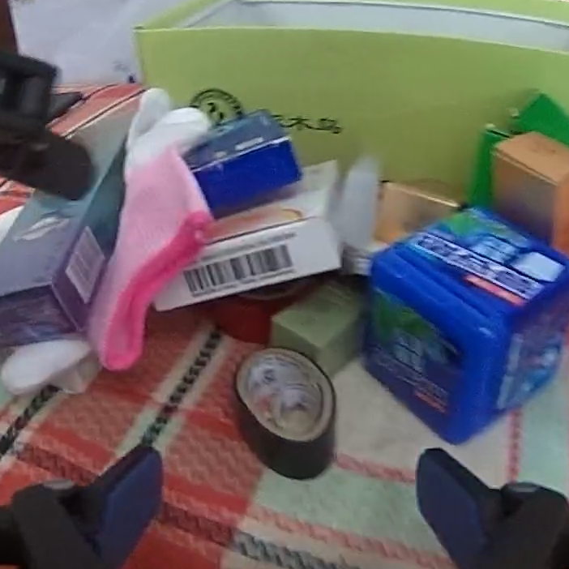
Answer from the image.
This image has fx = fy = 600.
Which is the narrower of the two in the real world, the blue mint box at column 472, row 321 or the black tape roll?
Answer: The black tape roll
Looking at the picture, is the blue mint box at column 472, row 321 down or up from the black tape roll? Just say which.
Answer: Up
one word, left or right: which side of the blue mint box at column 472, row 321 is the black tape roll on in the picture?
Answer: Left
